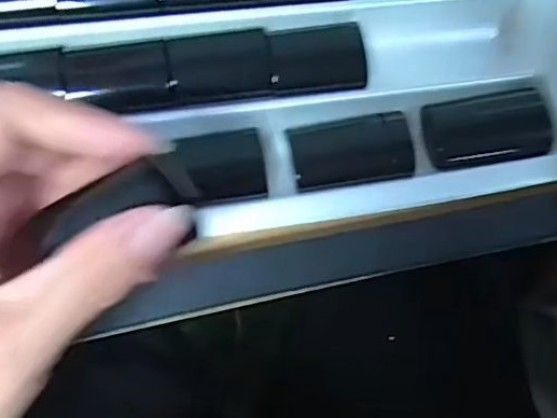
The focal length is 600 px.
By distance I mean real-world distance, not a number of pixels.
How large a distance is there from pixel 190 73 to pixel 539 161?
0.17 metres

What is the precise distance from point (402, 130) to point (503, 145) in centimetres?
5.2

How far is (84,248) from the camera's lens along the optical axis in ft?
0.57

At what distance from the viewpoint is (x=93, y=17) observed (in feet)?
0.93

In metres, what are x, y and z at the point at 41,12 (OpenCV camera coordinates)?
(-0.111, -0.092, 0.282)

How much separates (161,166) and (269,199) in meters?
0.05

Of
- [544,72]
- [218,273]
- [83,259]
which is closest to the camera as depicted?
[83,259]

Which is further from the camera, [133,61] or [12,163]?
[133,61]

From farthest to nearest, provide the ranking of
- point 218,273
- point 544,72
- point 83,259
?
point 544,72, point 218,273, point 83,259

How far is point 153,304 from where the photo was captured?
0.27 meters

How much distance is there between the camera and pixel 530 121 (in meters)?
0.30

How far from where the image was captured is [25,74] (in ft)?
0.90

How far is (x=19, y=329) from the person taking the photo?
16.6 centimetres

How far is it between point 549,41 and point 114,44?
0.22 metres

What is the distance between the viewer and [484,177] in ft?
0.97

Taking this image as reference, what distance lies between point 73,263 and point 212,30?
157mm

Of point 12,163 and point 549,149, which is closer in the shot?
point 12,163

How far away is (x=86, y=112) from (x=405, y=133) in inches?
6.14

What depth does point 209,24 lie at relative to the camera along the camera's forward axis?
0.945 ft

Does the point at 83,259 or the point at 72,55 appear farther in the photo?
the point at 72,55

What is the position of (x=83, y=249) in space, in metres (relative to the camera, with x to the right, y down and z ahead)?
(-0.056, 0.012, 0.173)

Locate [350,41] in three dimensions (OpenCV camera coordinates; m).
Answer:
(0.035, -0.081, 0.292)

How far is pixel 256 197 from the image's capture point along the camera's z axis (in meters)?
0.28
